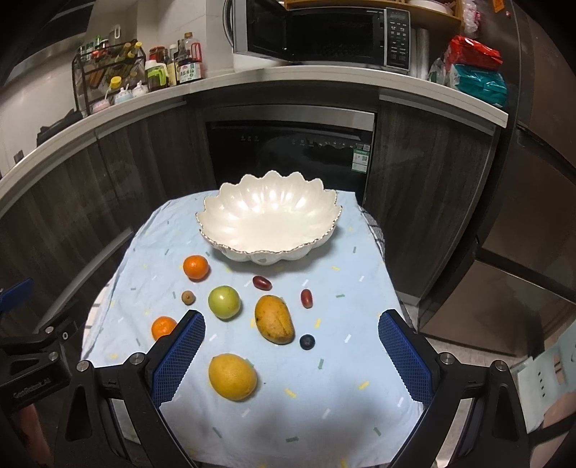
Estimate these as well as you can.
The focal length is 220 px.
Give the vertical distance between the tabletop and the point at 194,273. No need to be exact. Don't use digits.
two centimetres
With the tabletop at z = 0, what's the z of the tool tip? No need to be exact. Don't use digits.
seventeen centimetres
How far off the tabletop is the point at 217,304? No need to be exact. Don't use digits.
three centimetres
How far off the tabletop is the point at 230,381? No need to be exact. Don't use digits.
four centimetres
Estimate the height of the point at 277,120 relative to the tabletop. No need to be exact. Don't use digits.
seventeen centimetres
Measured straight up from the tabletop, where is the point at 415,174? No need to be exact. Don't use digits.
eight centimetres
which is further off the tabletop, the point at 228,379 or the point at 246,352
the point at 228,379
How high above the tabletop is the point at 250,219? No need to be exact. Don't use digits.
zero centimetres
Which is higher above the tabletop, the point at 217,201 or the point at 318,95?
the point at 318,95
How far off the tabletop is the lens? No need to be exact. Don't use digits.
twenty-nine centimetres
